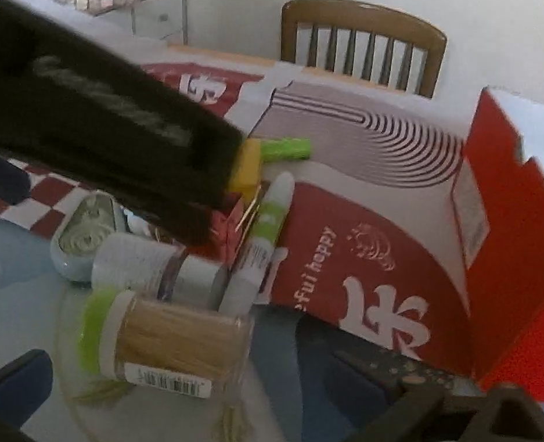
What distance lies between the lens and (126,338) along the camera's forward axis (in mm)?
181

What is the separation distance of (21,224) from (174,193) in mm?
250

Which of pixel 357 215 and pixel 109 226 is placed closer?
pixel 109 226

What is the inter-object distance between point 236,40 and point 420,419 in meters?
1.33

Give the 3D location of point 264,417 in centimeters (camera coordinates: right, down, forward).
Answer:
(-0.1, 9.8, 20.1)

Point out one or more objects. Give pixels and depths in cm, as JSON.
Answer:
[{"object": "toothpick jar", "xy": [176, 334], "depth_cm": 18.7}, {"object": "green-white tube", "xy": [266, 229], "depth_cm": 28.0}, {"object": "white bottle", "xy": [152, 264], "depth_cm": 22.1}]

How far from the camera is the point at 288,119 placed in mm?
452

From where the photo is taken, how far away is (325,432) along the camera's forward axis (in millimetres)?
198

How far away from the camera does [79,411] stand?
0.19 meters

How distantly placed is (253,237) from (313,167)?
0.13 meters

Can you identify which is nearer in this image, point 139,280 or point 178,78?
point 139,280

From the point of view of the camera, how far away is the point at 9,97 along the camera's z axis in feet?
0.23

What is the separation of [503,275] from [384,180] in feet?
0.55

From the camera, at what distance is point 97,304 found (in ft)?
0.63

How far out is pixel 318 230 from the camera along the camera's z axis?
30.7 cm

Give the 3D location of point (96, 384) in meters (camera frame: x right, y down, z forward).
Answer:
(-0.090, 0.086, 0.202)

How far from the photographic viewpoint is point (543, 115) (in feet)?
1.04

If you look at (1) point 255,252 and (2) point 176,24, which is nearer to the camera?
(1) point 255,252
